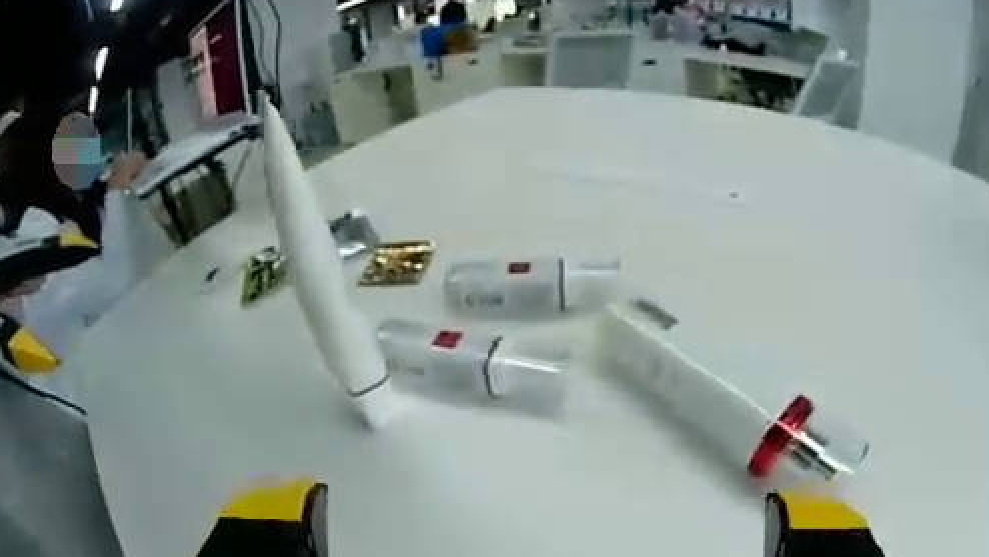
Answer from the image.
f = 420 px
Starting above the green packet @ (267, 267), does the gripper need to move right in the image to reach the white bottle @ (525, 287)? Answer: yes
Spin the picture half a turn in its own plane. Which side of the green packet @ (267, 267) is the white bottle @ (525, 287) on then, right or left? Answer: left
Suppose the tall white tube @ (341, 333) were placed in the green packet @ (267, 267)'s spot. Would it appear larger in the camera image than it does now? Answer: no
